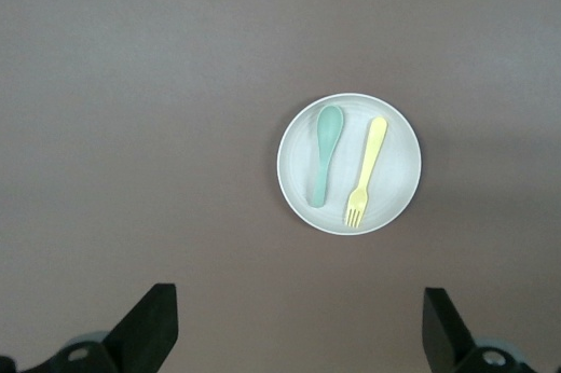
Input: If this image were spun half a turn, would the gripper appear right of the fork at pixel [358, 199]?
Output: yes
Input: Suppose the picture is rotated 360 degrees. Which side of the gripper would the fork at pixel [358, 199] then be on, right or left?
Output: right
